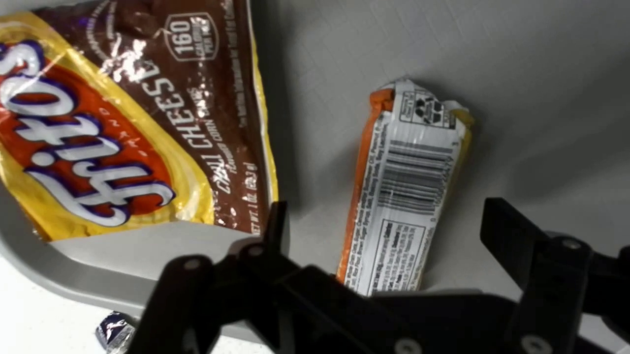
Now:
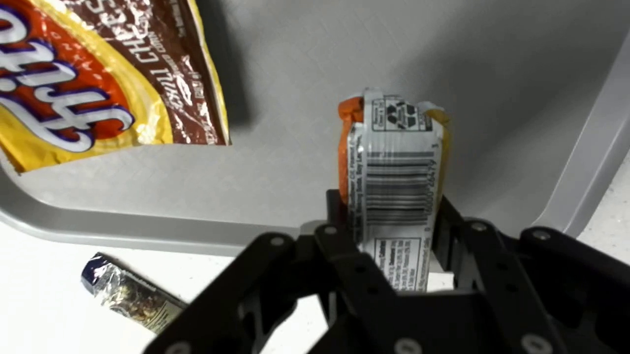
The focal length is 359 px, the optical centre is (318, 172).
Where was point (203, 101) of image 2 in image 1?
[253, 192]
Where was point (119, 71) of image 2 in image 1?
[167, 151]
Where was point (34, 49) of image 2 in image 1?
[79, 123]
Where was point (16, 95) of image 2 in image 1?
[53, 170]
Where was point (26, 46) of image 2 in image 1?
[70, 120]
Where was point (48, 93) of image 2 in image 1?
[87, 168]
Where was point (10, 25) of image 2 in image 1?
[56, 99]
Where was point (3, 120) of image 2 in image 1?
[35, 195]
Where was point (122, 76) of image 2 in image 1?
[170, 156]
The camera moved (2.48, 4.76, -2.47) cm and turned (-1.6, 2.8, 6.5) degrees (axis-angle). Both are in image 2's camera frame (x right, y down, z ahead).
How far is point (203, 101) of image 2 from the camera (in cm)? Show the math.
In image 1: (253, 192)
Lens distortion: small
With the camera's turn undone = (253, 192) rotated by (1.6, -2.8, -6.5) degrees = (237, 190)
Shift in y = 190 - 101 = 89 px
Pixels from centre = 190 - 172 = 18 px
Depth = (focal length * move down - pixels from centre * move ahead) / shift = (359 * 4.76 - 18 * (-2.47)) / 89 = (1708.84 - (-44.46)) / 89 = 1753.3 / 89 = 19.7 cm
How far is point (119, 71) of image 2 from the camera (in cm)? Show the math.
In image 1: (167, 151)
Lens distortion: small
With the camera's turn undone = (167, 151) rotated by (1.6, -2.8, -6.5) degrees = (144, 159)
Shift in y = 159 - 71 = 88 px
Pixels from centre = 159 - 172 = -13 px
Depth = (focal length * move down - pixels from centre * move ahead) / shift = (359 * 4.76 - (-13) * (-2.47)) / 88 = (1708.84 - 32.11) / 88 = 1676.73 / 88 = 19.1 cm
